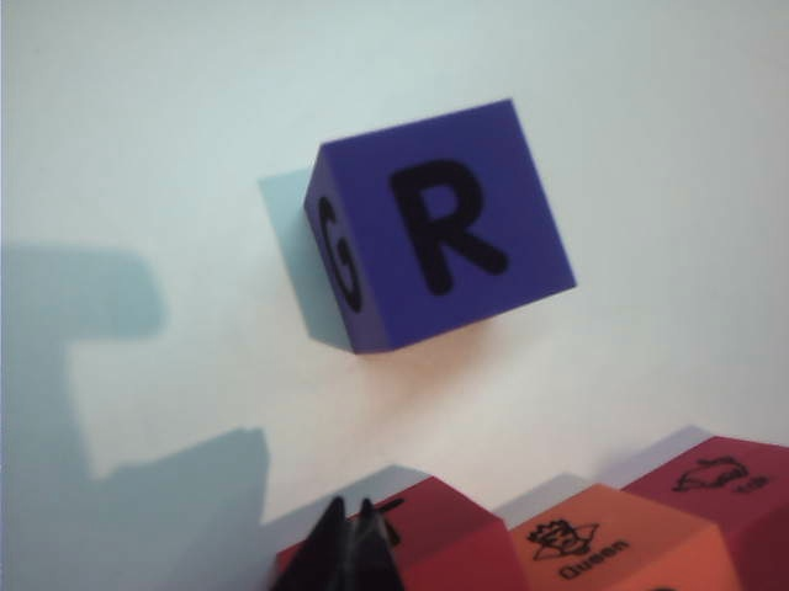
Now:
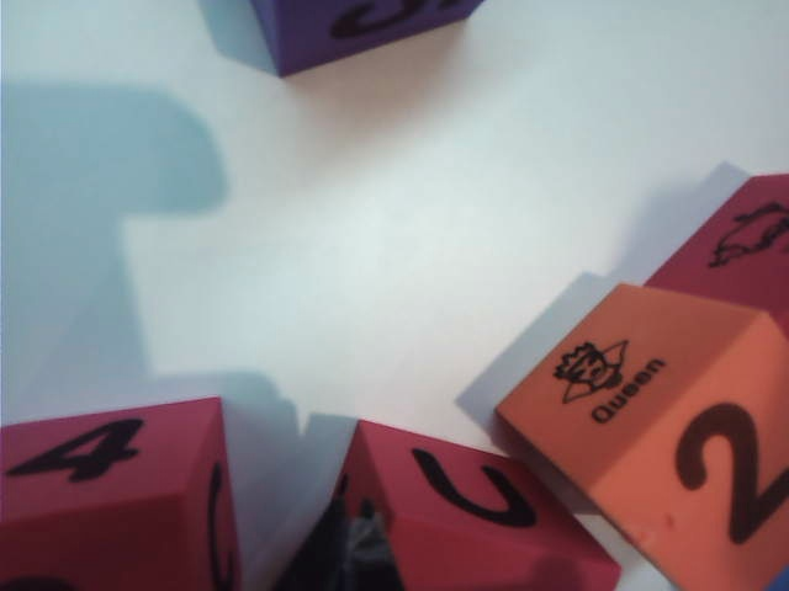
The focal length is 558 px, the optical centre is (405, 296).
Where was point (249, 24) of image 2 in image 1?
[334, 316]
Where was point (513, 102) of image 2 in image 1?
[523, 367]
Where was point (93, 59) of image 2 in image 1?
[219, 344]
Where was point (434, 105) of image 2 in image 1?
[465, 370]
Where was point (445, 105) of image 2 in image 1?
[473, 370]
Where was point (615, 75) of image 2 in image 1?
[596, 347]
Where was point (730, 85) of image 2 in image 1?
[680, 352]
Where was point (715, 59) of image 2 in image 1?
[667, 333]
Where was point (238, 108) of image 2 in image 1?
[322, 377]
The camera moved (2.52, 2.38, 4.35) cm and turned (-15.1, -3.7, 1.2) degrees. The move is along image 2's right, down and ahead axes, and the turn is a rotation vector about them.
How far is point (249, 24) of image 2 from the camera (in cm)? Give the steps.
Match in image 1: (334, 316)
Lens distortion: small
With the camera's turn undone = (334, 316) rotated by (15.1, 3.7, -1.2) degrees = (368, 168)
Disparity in y = 168 - 24 = 144 px
Pixels from centre = 168 - 296 = -128 px
Depth = (focal length * move down - pixels from centre * move ahead) / disparity = (558 * 2.38 - (-128) * 4.35) / 144 = (1328.04 - (-556.8)) / 144 = 1884.84 / 144 = 13.1 cm
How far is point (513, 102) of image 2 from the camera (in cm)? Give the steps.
Match in image 1: (523, 367)
Lens distortion: small
With the camera's turn undone = (523, 367) rotated by (15.1, 3.7, -1.2) degrees = (562, 216)
Disparity in y = 216 - 102 = 114 px
Pixels from centre = 216 - 296 = -80 px
Depth = (focal length * move down - pixels from centre * move ahead) / disparity = (558 * 2.38 - (-80) * 4.35) / 114 = (1328.04 - (-348)) / 114 = 1676.04 / 114 = 14.7 cm
